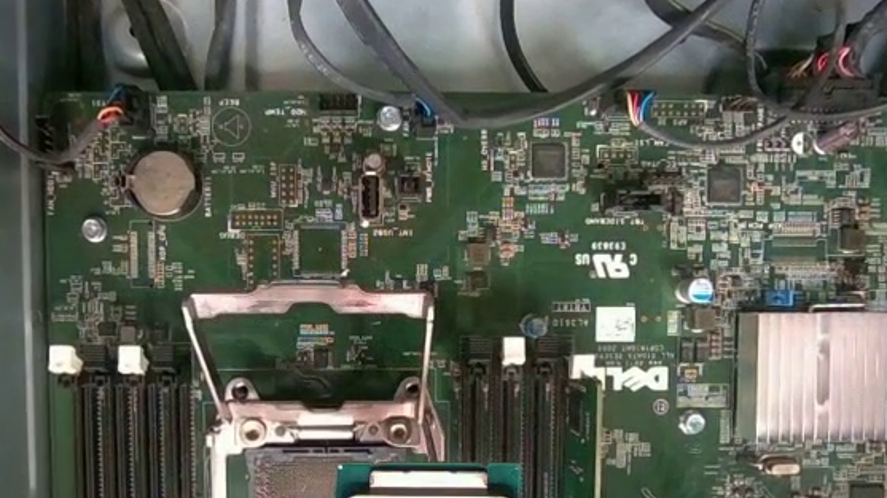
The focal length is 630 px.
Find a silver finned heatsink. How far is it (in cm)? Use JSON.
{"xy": [812, 369], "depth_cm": 20.0}
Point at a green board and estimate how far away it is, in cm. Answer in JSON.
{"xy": [494, 221], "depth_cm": 20.8}
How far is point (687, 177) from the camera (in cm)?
20.8
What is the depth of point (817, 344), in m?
0.201
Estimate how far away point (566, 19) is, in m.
0.218
